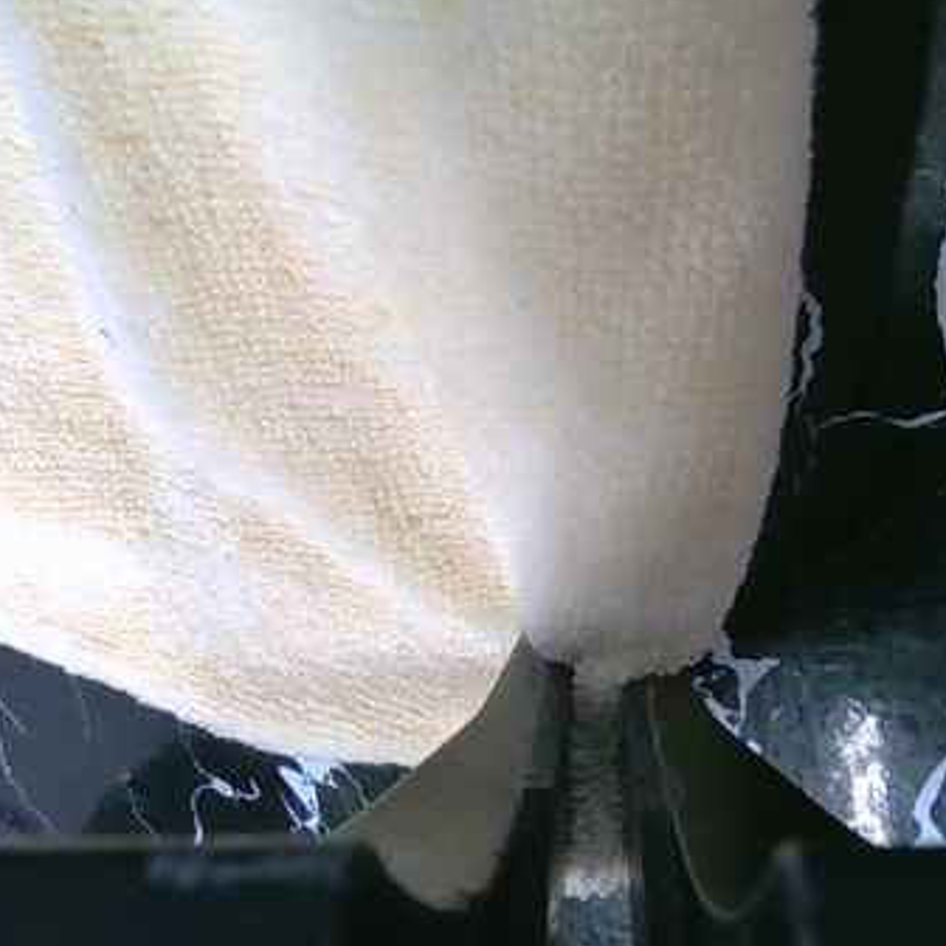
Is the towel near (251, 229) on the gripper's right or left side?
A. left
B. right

A.

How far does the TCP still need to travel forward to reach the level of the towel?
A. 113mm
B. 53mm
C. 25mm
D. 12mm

C.

